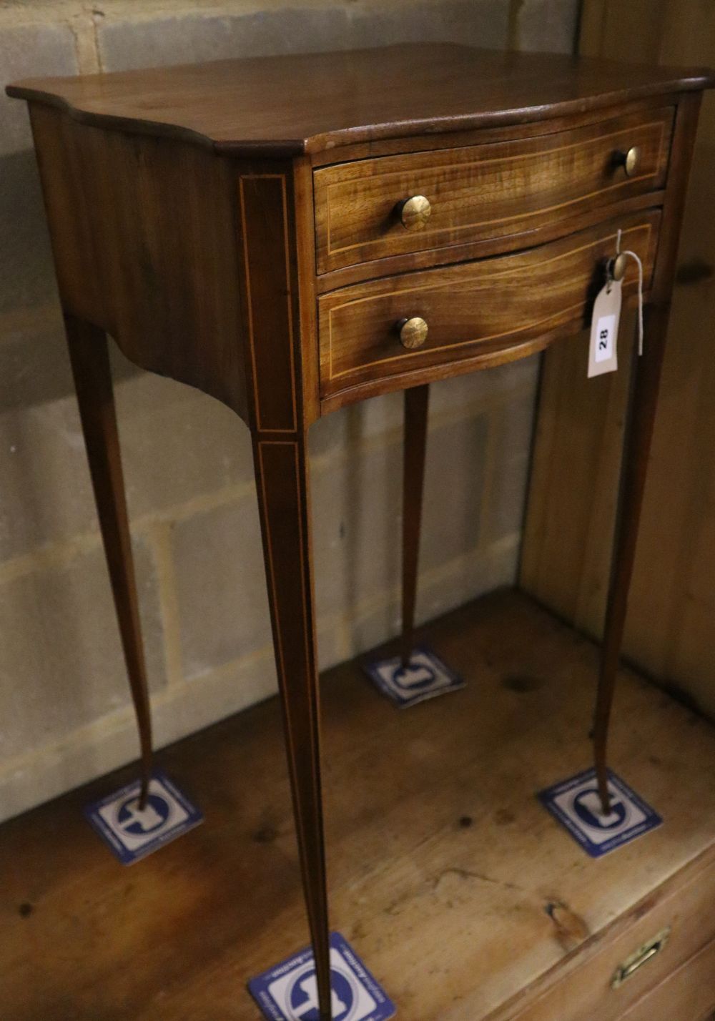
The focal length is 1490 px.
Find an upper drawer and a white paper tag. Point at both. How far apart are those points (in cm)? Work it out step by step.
Upper drawer: pixel (485, 187), depth ~ 119.7 cm
White paper tag: pixel (605, 329), depth ~ 134.0 cm
Difference across the image ~ 15.4 cm
Depth difference = 134.0 - 119.7 = 14.3 cm
Distance = sqrt(difference across the image**2 + depth difference**2) = sqrt(15.4**2 + 14.3**2) = 21.0 cm
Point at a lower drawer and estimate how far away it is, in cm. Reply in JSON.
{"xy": [472, 305], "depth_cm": 123.2}
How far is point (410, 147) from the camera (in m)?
1.147
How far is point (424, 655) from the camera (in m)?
1.927
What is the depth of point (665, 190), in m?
1.340
